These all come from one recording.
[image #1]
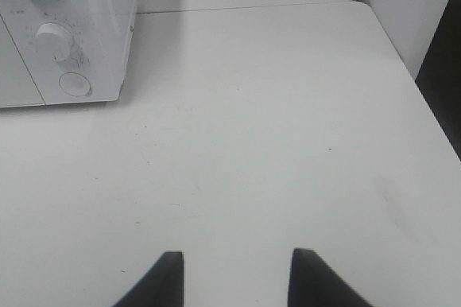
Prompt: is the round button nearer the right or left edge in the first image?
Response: Left.

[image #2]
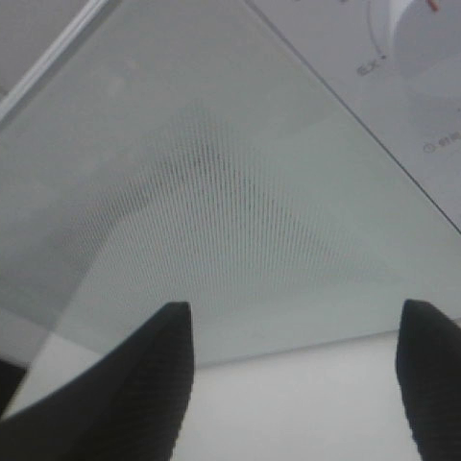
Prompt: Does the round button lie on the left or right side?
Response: Right.

